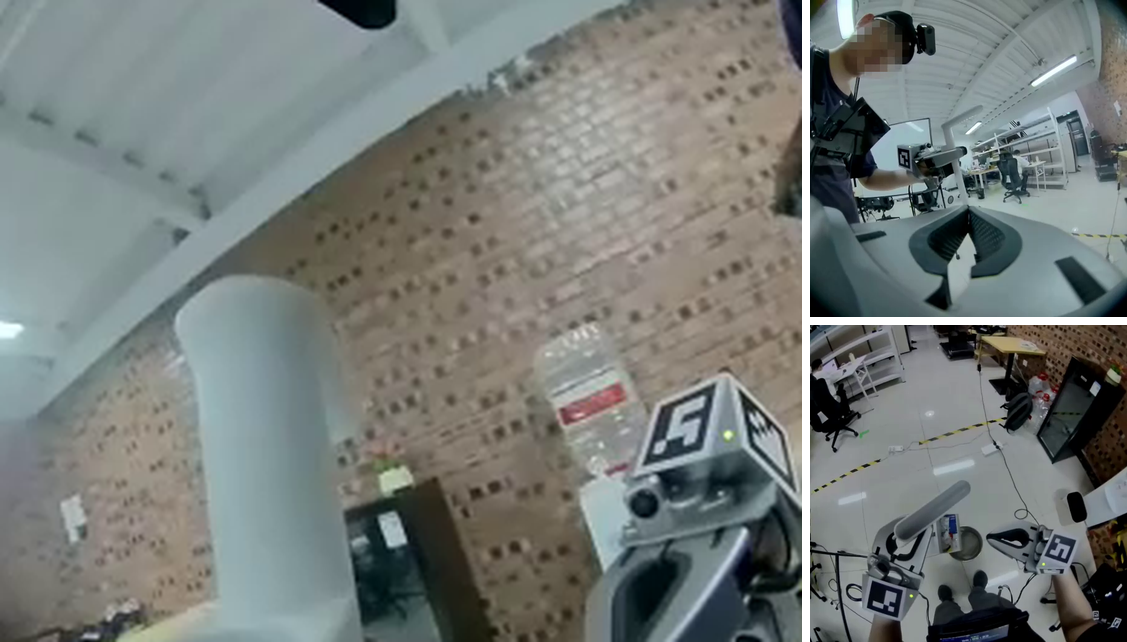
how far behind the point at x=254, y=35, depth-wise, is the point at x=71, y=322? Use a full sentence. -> The distance from the camera to the point at x=71, y=322 exceeds that to the point at x=254, y=35 by 3.0 feet.
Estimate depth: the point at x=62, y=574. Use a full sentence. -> The estimated depth of the point at x=62, y=574 from the camera is 7.6 feet.
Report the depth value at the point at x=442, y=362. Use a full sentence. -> In this image, the depth of the point at x=442, y=362 is roughly 5.7 feet.
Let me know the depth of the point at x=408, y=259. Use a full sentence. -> Looking through the camera, the point at x=408, y=259 is about 6.1 feet away.
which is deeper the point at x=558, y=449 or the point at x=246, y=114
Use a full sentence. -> Looking at the point at x=558, y=449 and the point at x=246, y=114, the one further back is the point at x=246, y=114.
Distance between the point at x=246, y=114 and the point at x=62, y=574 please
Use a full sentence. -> The actual distance between the point at x=246, y=114 and the point at x=62, y=574 is close to 11.4 feet.
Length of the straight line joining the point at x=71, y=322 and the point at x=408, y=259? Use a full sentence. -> The real-world distance between the point at x=71, y=322 and the point at x=408, y=259 is approximately 8.3 feet.
